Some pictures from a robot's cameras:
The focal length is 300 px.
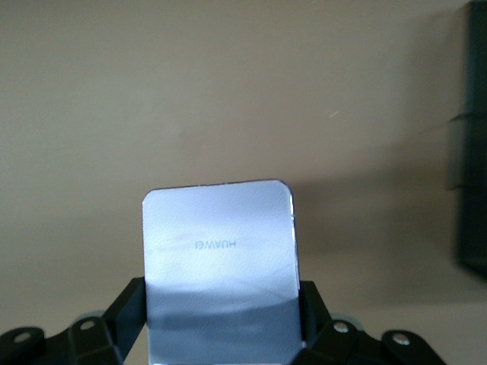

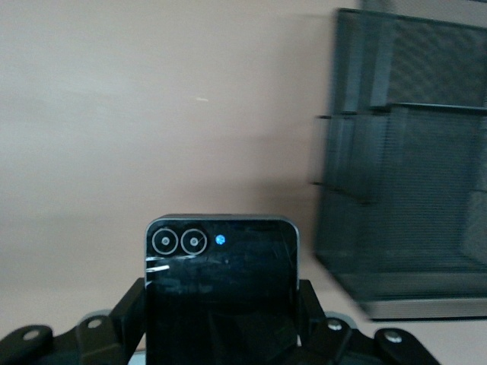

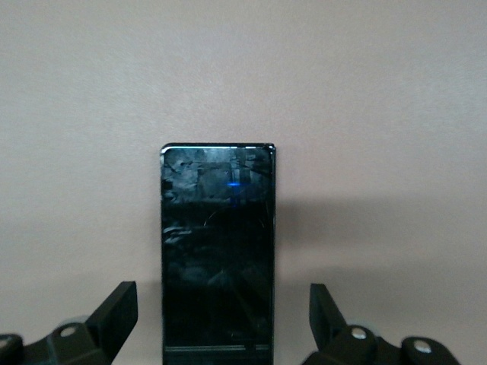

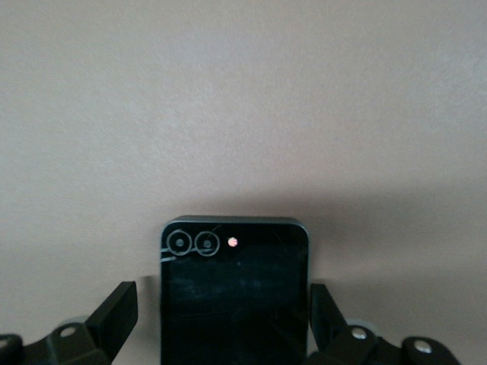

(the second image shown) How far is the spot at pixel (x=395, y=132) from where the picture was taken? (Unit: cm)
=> It's 27.1 cm away.
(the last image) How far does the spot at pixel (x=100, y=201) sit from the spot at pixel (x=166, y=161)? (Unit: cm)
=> Straight line: 4.2 cm.
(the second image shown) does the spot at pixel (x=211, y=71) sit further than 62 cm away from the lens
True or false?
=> False
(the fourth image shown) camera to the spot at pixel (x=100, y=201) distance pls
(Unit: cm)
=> The depth is 15.5 cm.
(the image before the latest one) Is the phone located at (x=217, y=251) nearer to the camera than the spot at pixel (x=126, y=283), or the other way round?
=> The spot at pixel (x=126, y=283) is in front.
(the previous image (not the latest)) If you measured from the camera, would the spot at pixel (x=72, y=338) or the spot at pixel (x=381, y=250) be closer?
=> The spot at pixel (x=72, y=338) is the nearer one.
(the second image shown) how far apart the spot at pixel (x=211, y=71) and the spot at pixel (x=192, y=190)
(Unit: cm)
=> Around 15.0 cm, point to point.
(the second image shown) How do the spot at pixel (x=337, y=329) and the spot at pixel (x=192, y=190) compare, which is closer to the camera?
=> That's the spot at pixel (x=337, y=329).
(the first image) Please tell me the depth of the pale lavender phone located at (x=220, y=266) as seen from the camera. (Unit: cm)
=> Somewhere near 13.9 cm.
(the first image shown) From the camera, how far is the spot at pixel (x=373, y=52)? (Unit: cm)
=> 35.5 cm from the camera.
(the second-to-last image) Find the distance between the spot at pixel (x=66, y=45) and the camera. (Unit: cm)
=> The camera is 18.3 cm from the spot at pixel (x=66, y=45).
